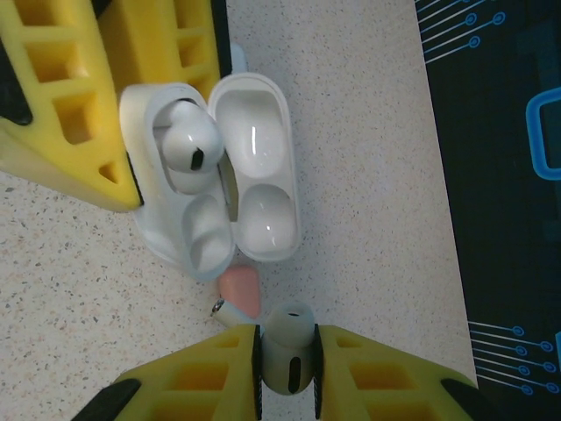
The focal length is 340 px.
between the white charging case at x=188, y=230 and the earbud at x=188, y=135, the smaller one irl is the earbud.
The white charging case at x=188, y=230 is the target; the vertical direction the earbud needs to travel in the image is down.
